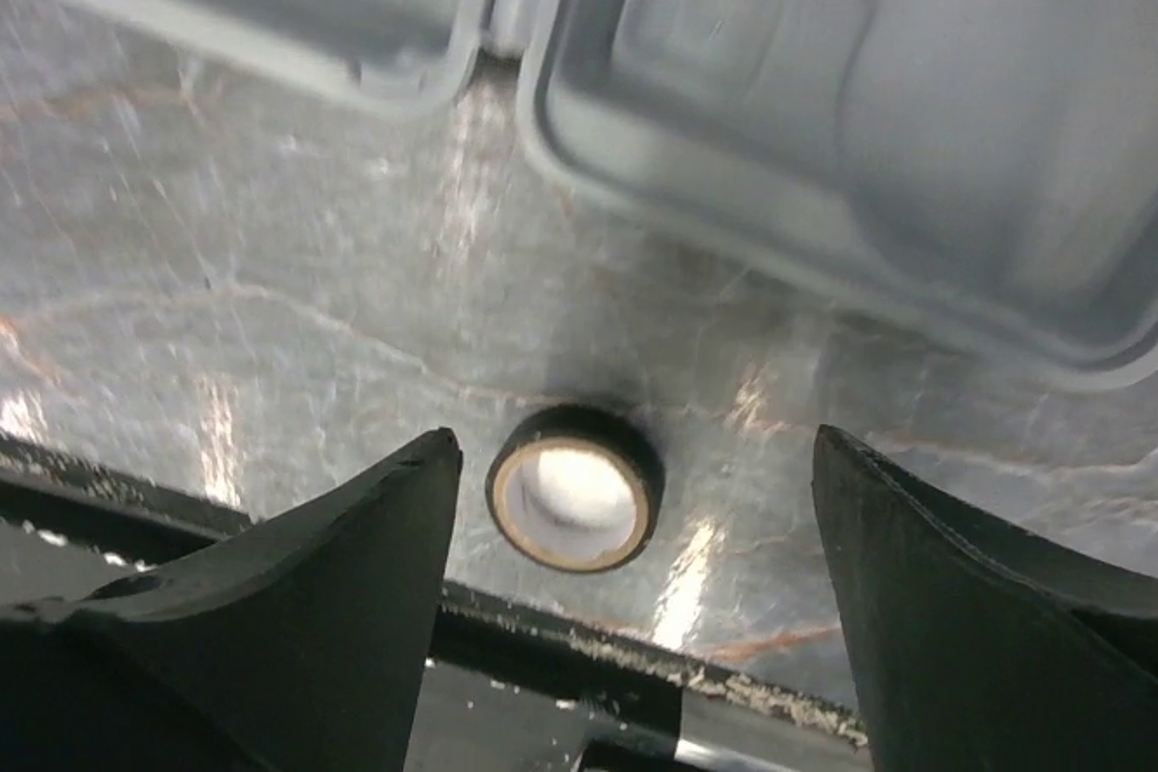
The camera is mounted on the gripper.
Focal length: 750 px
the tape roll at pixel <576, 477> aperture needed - 4.0cm
